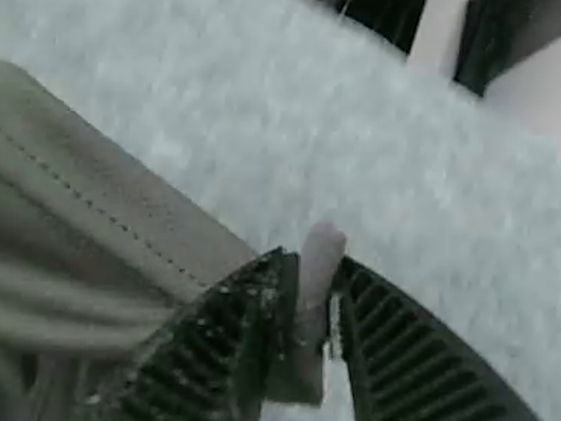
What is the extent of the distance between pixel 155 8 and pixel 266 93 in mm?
62

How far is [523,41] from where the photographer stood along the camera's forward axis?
108.4 cm

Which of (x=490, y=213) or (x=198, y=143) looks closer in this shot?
(x=198, y=143)

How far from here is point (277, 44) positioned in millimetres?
334

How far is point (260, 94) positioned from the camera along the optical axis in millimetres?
322

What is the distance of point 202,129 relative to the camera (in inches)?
12.05

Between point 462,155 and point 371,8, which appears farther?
point 371,8

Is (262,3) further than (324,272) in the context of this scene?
Yes

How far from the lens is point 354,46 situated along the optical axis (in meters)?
0.35

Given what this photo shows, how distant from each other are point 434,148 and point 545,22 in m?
0.82

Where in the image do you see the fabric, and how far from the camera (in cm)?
[17, 193], 18.9 cm

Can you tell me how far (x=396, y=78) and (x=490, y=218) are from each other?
3.46 inches

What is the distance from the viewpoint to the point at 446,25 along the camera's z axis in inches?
45.00

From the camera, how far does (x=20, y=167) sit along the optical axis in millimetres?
190

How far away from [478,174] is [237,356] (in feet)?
0.91

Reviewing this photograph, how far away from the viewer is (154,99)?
302 millimetres

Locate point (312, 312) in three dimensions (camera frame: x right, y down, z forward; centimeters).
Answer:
(0.6, 1.9, 13.2)

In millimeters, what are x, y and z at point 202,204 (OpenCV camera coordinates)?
(-33, -3, 296)
